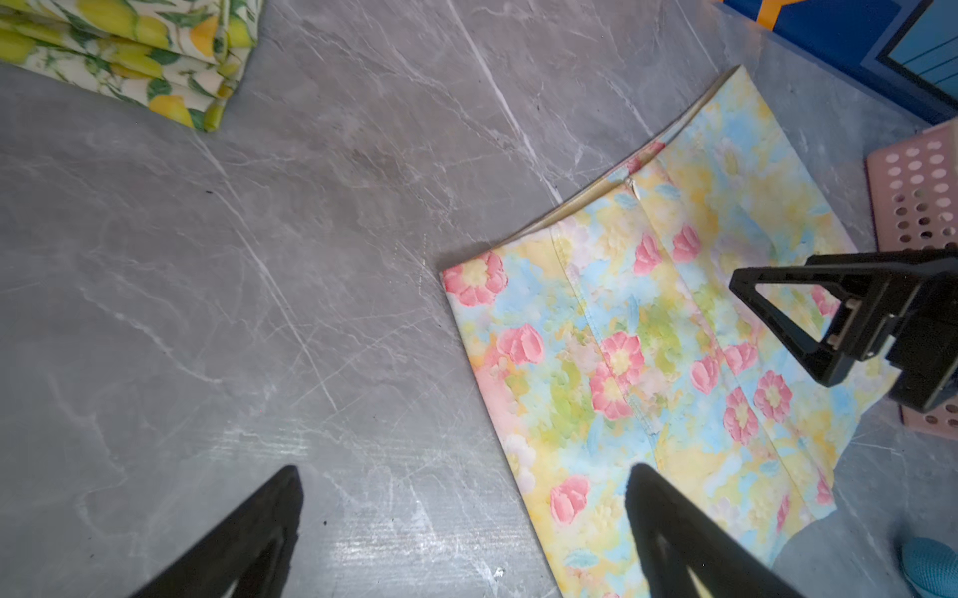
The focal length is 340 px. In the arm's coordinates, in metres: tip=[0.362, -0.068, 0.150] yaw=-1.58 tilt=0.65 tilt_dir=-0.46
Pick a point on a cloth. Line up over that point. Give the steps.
Cloth: at (626, 364)
Going straight down, the gripper lands at: (404, 397)
Error right in the picture ≈ 0.183 m
Error up in the picture ≈ 0.015 m
Picture right, in the arm's axes = (cos(yaw), sin(yaw)) = (cos(-1.58), sin(-1.58)) = (-0.009, -1.000)
Picture up, in the arm's axes = (-sin(yaw), cos(yaw)) = (1.000, -0.009)
Move = error right × picture right + error up × picture up = 0.183 × (-0.009, -1.000) + 0.015 × (1.000, -0.009) = (0.013, -0.183) m
Target = tip + move = (0.362, -0.068) + (0.013, -0.183) = (0.375, -0.251) m
Distance to move = √(0.013² + (-0.183)²) = 0.183 m
Lined up before the move (within 0.02 m)? 0.183 ≥ 0.02, so no
